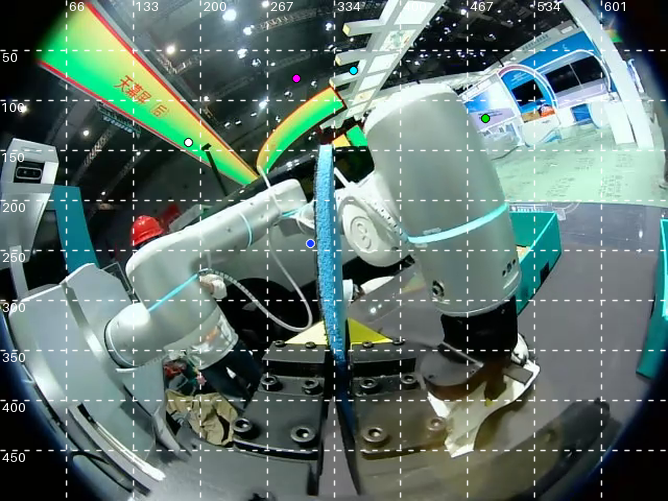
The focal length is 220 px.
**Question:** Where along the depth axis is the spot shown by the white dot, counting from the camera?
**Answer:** Roughly 4.81 m

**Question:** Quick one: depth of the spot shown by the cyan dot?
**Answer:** Roughly 5.86 m

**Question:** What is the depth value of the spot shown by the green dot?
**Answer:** Roughly 5.11 m

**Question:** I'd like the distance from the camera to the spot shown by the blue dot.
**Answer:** Roughly 2.59 m

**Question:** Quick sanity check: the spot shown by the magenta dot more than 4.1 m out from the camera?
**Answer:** Yes

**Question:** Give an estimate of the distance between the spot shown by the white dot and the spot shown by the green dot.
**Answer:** Roughly 9.06 m

